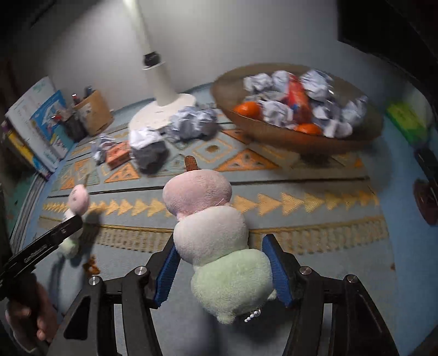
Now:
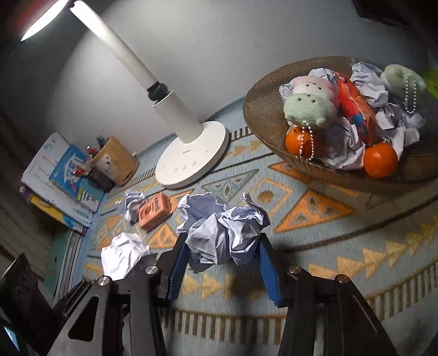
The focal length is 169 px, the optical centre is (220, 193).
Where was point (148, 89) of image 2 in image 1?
[145, 55]
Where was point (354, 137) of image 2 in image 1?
[287, 116]
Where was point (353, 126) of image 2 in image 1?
[290, 110]
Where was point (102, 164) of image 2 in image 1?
[82, 112]
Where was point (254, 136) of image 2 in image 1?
[216, 109]
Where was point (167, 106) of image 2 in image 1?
[156, 73]
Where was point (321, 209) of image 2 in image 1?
[253, 162]
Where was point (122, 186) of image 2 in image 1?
[94, 136]
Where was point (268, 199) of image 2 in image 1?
[213, 150]
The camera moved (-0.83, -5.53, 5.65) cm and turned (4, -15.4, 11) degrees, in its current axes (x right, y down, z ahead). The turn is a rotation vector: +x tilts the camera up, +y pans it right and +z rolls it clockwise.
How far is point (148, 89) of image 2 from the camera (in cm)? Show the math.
Match in image 1: (145, 55)
Lens distortion: too large to triangulate
Depth by eye ~ 23.0 cm
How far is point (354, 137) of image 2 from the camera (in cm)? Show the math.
Match in image 1: (287, 116)
Lens distortion: too large to triangulate
Depth by eye ~ 11.7 cm
